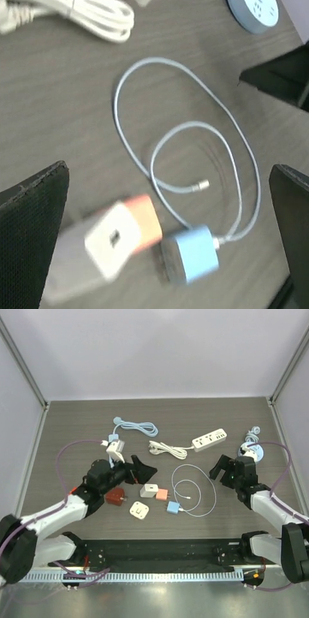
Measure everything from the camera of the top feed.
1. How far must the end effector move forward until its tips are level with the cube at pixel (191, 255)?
2.4 cm
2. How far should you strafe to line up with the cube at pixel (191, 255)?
right: 1.4 cm
